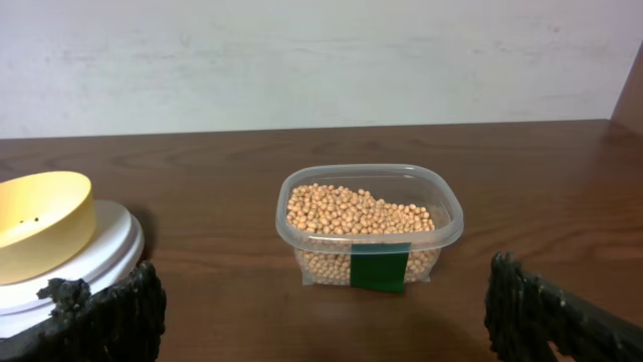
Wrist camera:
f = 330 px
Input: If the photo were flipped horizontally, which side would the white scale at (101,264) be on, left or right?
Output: right
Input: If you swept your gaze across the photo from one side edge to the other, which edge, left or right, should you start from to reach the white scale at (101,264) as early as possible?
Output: left
